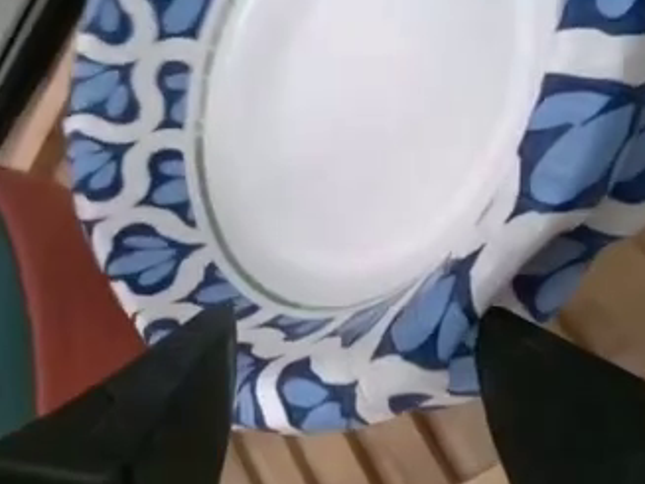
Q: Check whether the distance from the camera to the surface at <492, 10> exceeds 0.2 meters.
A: no
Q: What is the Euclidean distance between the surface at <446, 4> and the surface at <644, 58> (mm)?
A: 82
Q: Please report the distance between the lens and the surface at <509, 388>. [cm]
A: 8.7
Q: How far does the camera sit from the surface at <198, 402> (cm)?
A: 7.6
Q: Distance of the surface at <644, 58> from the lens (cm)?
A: 8.3
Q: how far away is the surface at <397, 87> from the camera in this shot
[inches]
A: 6.6
